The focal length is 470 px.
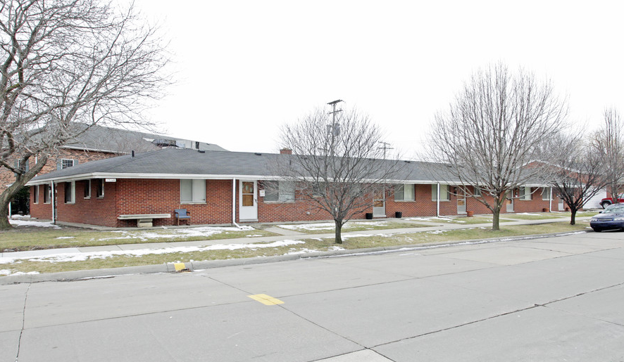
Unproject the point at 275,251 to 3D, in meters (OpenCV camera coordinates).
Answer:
(-1.11, 2.13, 14.01)

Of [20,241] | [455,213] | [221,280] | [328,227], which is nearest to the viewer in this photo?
[221,280]

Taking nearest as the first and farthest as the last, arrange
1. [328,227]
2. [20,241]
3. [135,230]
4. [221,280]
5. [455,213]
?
1. [221,280]
2. [20,241]
3. [135,230]
4. [328,227]
5. [455,213]

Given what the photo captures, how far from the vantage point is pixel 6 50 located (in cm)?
1818

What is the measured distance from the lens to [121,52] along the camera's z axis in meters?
19.7

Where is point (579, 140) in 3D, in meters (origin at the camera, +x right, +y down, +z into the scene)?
(15.69, -2.34, 27.19)

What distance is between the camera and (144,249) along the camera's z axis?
13584 millimetres

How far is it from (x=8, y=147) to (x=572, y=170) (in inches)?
1109

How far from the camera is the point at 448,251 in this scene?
15.2m

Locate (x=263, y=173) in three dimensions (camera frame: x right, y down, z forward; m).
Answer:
(-2.42, -0.34, 23.18)

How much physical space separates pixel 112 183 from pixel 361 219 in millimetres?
13486

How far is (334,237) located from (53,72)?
1299 centimetres

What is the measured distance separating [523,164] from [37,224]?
79.6ft

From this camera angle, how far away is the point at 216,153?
25.7m

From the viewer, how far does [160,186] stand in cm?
2097

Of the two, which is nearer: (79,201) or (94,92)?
(94,92)

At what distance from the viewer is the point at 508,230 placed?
21789 millimetres

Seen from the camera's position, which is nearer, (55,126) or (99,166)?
(55,126)

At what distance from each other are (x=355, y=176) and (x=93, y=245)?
863 centimetres

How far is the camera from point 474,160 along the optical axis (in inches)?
837

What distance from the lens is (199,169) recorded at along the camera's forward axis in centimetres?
2163

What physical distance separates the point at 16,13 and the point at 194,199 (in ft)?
32.9

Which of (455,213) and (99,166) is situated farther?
(455,213)
